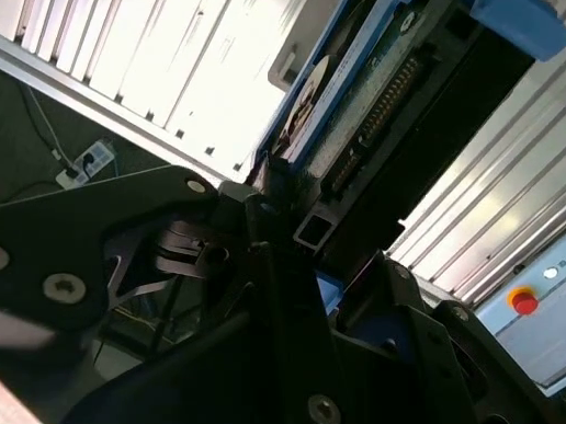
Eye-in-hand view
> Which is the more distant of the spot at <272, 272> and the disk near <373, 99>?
the disk near <373, 99>
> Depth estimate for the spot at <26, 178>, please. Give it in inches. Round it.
approximately 60 inches
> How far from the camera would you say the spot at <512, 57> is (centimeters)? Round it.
approximately 10 centimeters
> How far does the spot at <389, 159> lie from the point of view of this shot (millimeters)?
approximately 113 millimeters
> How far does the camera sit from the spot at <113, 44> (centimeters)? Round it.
approximately 48 centimeters
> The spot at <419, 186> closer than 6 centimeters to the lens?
no
